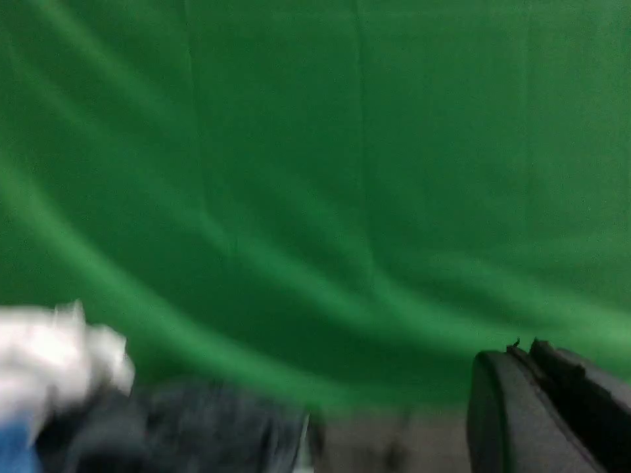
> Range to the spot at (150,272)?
Approximately 20.4 inches.
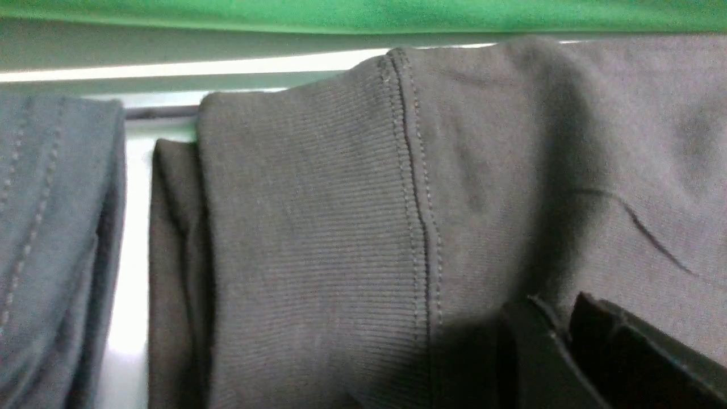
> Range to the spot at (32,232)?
Approximately 3.6 inches.
